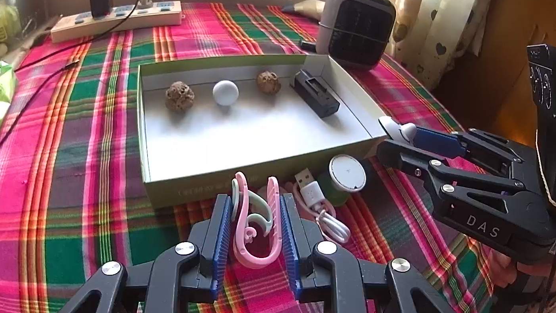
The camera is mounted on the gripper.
A tray lid slides in from the camera's right side. Which is hidden last: the white ball or the black battery charger?
[A] the white ball
[B] the black battery charger
Answer:
A
Switching this landscape shot to portrait by rotating it 90 degrees to the left, is the black battery charger below or above the white ball?
[A] below
[B] above
Answer:
B
